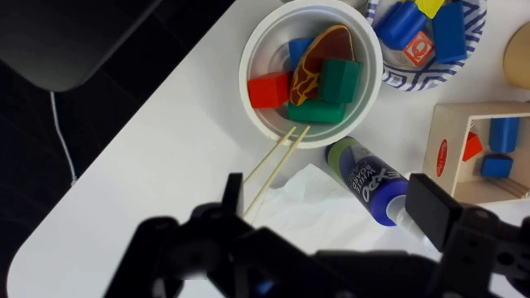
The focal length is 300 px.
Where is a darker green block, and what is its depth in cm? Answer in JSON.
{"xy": [341, 71], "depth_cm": 29.2}
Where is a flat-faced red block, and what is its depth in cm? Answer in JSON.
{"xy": [269, 87], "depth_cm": 30.5}
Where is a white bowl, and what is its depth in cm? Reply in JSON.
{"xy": [302, 18], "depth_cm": 33.0}
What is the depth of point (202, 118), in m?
0.376
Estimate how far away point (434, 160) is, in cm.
43.1
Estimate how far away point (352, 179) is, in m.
0.335
